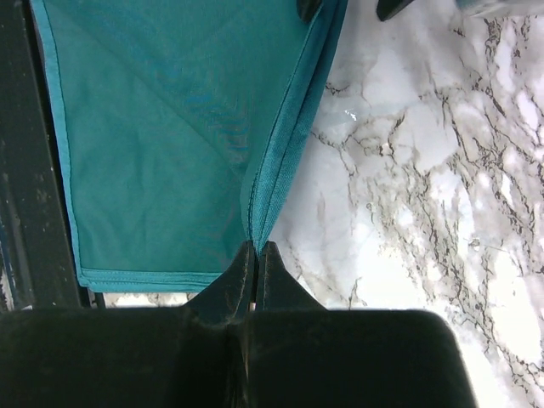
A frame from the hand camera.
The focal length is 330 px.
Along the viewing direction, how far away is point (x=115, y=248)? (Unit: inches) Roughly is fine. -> 10
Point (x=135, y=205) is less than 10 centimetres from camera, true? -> no
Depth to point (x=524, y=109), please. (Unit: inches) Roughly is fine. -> 8
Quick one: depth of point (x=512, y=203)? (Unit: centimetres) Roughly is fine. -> 21
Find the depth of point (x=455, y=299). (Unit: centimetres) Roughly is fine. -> 22
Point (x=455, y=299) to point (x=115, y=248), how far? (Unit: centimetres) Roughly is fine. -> 25
